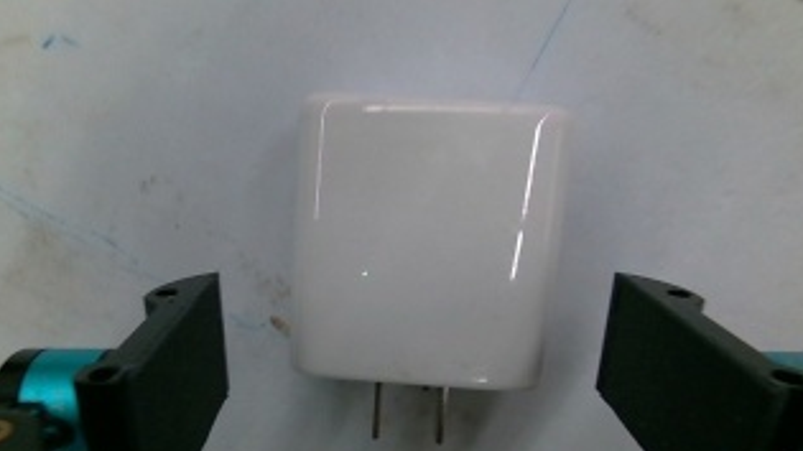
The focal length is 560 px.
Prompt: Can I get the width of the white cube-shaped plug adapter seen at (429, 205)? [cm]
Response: 4.6

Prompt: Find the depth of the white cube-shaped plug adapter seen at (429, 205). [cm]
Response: 9.6

